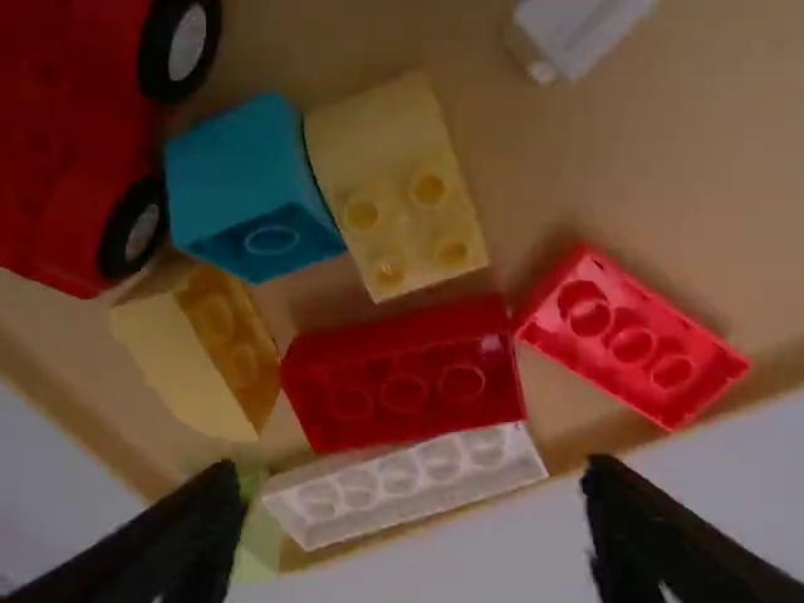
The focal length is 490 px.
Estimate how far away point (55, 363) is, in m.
0.16
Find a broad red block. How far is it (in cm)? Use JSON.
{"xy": [431, 371], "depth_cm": 13.5}
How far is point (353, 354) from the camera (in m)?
0.13
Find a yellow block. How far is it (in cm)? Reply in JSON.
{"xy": [189, 323], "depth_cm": 11.9}
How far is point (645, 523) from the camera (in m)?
0.07
